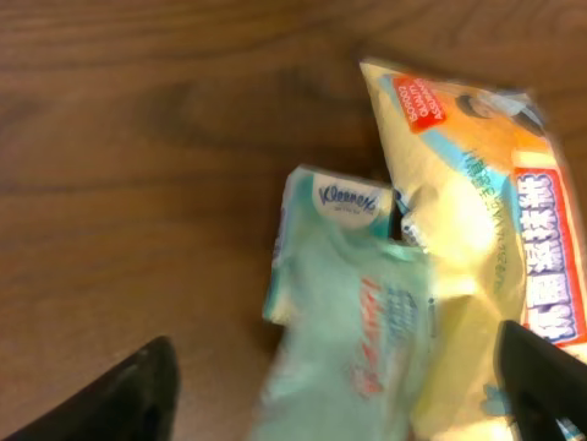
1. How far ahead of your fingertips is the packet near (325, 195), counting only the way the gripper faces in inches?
4.4 inches
